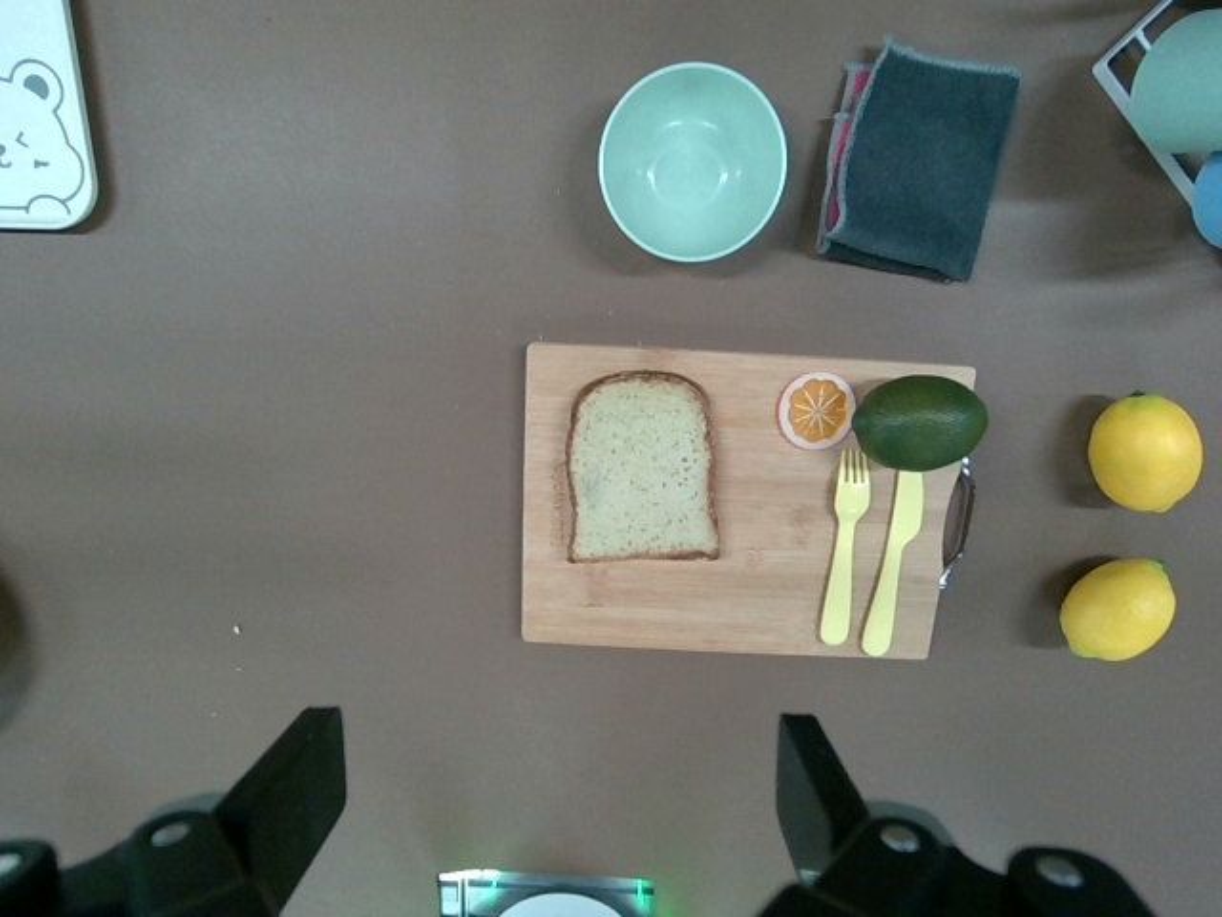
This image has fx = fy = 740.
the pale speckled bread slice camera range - 0.559 m
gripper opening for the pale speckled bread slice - 0.111 m
